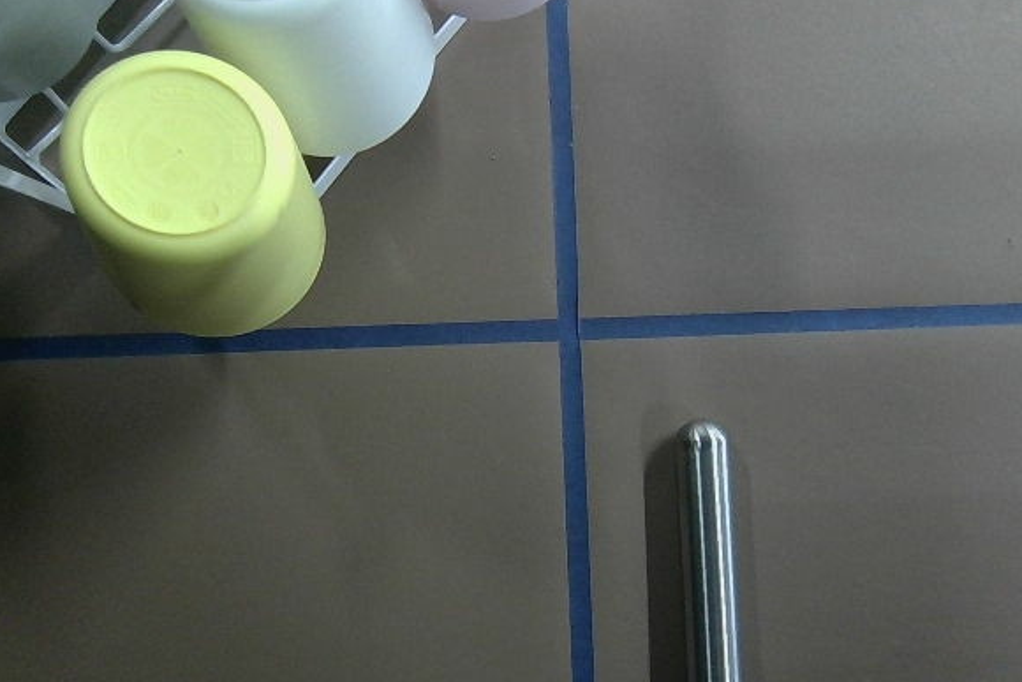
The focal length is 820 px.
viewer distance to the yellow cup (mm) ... 209
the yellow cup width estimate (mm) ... 58
